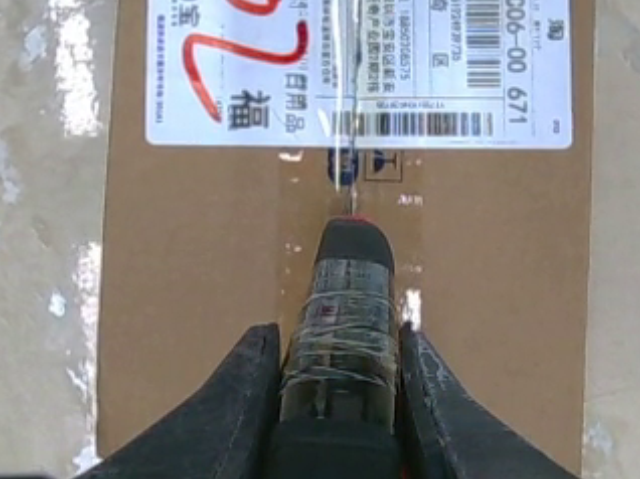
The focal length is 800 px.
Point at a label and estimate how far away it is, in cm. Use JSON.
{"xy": [286, 41], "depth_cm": 24.0}
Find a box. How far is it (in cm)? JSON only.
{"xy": [212, 226], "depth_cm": 23.4}
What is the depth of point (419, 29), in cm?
24.2
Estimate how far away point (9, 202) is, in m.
0.323
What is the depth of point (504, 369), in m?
0.236
